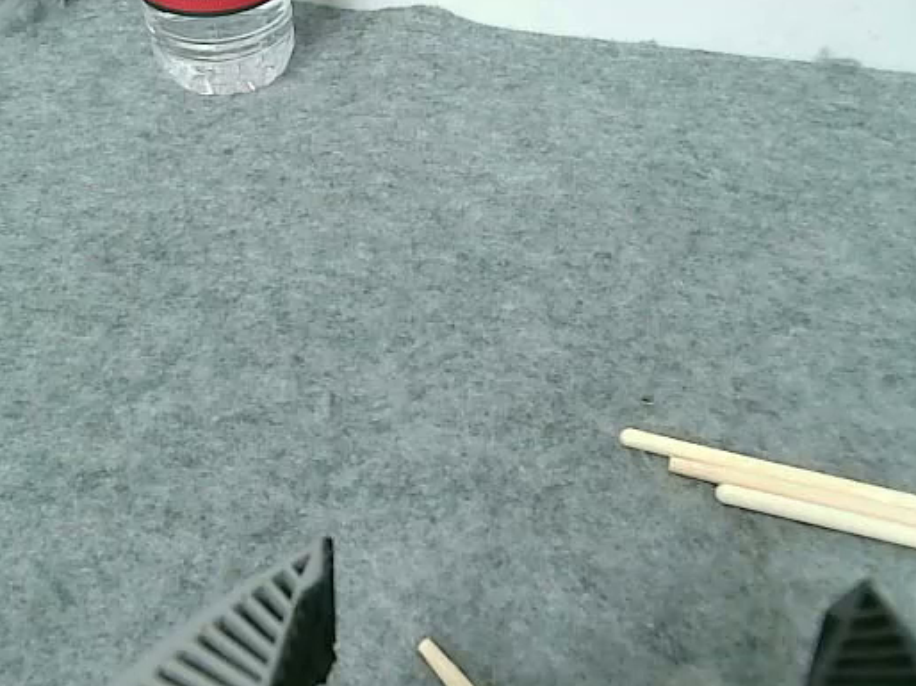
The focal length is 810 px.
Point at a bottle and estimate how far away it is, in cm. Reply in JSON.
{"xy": [221, 43], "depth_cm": 29.7}
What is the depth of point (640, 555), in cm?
19.4
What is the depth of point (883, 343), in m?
0.234
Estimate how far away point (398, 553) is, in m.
0.195
